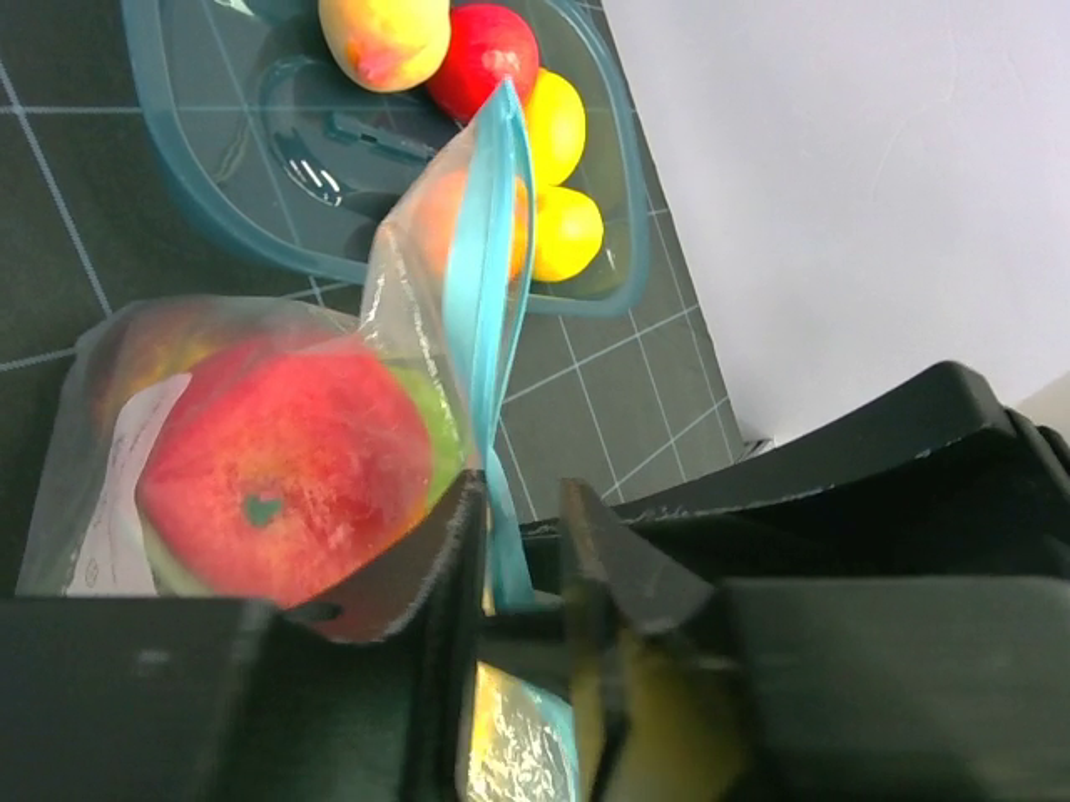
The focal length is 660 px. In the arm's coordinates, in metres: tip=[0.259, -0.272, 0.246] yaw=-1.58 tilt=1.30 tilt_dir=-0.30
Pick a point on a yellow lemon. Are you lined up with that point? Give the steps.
Yellow lemon: at (555, 116)
Going straight down, the gripper lands at: (168, 545)
Error right in the picture ≈ 0.193 m
Error up in the picture ≈ 0.318 m
Picture right, in the arm's axes = (cos(yaw), sin(yaw)) = (cos(-1.58), sin(-1.58)) = (-0.009, -1.000)
Picture up, in the arm's axes = (-sin(yaw), cos(yaw)) = (1.000, -0.009)
Move = error right × picture right + error up × picture up = 0.193 × (-0.009, -1.000) + 0.318 × (1.000, -0.009) = (0.316, -0.196) m
New position = tip + move = (0.259, -0.272) + (0.316, -0.196) = (0.575, -0.468) m
Length of the move = √(0.316² + (-0.196)²) = 0.372 m
Lined up (within 0.02 m)? 0.372 ≥ 0.02, so no
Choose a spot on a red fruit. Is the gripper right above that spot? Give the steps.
Red fruit: at (492, 42)
Going straight down, the gripper lands at: (168, 545)
Error right in the picture ≈ 0.120 m
Error up in the picture ≈ 0.324 m
Picture right, in the arm's axes = (cos(yaw), sin(yaw)) = (cos(-1.58), sin(-1.58)) = (-0.009, -1.000)
Picture up, in the arm's axes = (-sin(yaw), cos(yaw)) = (1.000, -0.009)
Move = error right × picture right + error up × picture up = 0.120 × (-0.009, -1.000) + 0.324 × (1.000, -0.009) = (0.323, -0.123) m
New position = tip + move = (0.259, -0.272) + (0.323, -0.123) = (0.582, -0.395) m
Length of the move = √(0.323² + (-0.123)²) = 0.346 m
Lined up (within 0.02 m)? 0.346 ≥ 0.02, so no
